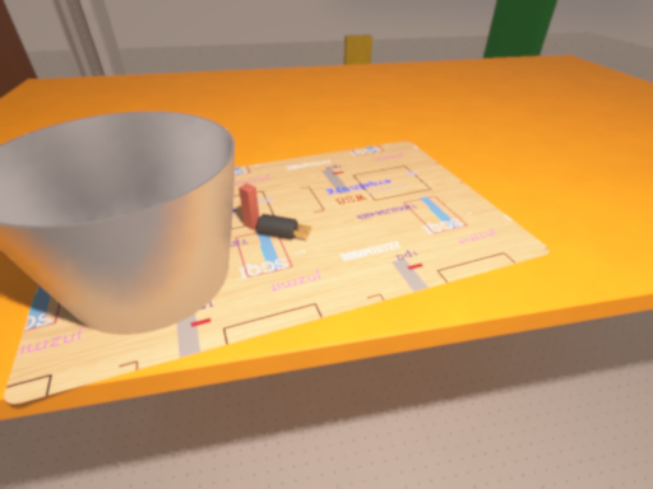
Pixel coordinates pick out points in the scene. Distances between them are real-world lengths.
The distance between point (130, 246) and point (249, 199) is 7.1 in.
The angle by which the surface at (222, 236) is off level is 78°.
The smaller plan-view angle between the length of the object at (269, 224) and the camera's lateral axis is 16°.
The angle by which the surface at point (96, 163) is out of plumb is 10°.
